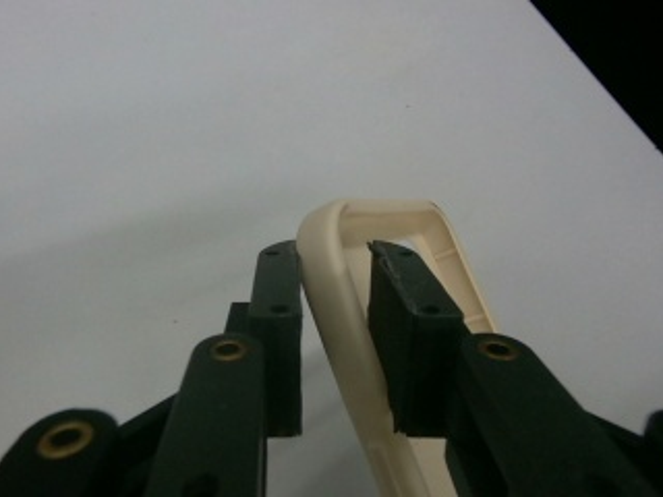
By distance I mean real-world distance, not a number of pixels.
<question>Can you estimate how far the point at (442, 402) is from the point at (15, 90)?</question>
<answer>approx. 24.1 cm</answer>
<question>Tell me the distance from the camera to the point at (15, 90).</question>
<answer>approx. 20.9 cm</answer>
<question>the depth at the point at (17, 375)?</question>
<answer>approx. 16.0 cm</answer>
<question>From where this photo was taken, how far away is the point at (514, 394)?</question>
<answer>approx. 6.4 cm</answer>
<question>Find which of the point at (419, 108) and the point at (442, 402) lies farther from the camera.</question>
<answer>the point at (419, 108)</answer>
